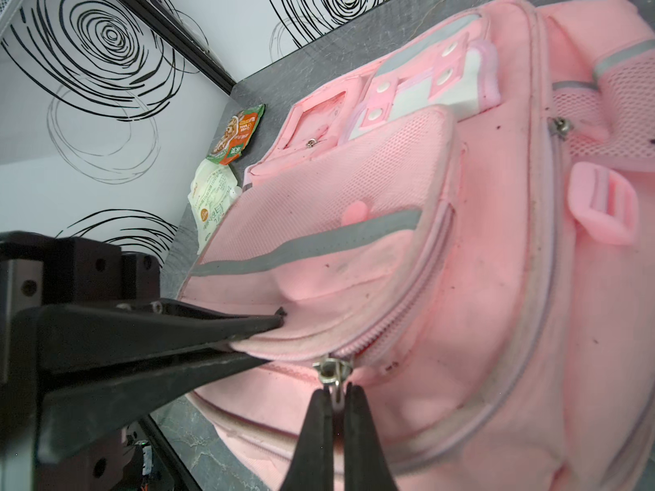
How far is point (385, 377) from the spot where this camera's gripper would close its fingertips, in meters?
0.019

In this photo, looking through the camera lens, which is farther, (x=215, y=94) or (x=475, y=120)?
(x=215, y=94)

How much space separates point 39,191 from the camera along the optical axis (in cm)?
55.2

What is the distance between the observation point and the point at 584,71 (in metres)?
0.166

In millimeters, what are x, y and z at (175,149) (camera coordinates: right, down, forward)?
(-389, -231, 717)

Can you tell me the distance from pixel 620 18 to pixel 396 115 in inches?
6.09

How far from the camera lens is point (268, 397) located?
121 mm

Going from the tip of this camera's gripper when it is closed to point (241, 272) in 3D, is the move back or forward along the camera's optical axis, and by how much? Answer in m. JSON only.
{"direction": "forward", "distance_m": 0.061}

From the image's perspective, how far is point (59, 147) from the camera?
1.862 feet

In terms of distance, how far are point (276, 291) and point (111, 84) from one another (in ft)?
2.448

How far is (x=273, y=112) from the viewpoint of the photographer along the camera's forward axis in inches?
21.99

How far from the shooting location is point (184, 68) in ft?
2.354

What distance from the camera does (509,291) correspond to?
91 mm

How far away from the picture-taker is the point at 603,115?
148mm

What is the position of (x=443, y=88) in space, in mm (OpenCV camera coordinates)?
(76, -96, 176)

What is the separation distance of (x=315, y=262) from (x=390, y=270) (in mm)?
42

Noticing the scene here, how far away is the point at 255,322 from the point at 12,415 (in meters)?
0.076

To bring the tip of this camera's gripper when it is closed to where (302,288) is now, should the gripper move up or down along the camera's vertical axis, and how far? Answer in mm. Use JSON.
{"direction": "up", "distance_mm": 32}

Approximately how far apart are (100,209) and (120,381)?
0.687 meters

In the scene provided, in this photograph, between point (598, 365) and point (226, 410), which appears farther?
point (226, 410)

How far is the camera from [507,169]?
11.4 centimetres

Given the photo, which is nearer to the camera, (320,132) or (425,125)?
(425,125)

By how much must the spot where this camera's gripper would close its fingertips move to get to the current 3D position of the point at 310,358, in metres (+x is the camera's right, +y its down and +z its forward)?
(-0.008, -0.014, -0.001)

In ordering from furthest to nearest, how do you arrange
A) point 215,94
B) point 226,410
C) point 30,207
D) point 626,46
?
1. point 215,94
2. point 30,207
3. point 626,46
4. point 226,410

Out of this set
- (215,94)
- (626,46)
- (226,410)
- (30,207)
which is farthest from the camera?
(215,94)

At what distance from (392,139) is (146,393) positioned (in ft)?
0.495

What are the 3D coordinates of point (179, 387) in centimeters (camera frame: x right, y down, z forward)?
(-5.4, 4.8, 10.2)
